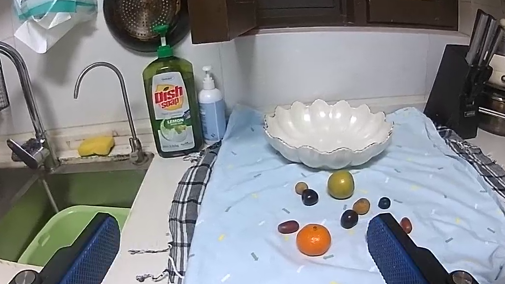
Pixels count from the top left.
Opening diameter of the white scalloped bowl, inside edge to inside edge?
27 cm.

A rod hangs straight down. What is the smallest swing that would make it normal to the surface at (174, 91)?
90°.

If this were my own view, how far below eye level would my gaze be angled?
25°.

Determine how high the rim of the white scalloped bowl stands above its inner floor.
6 cm.

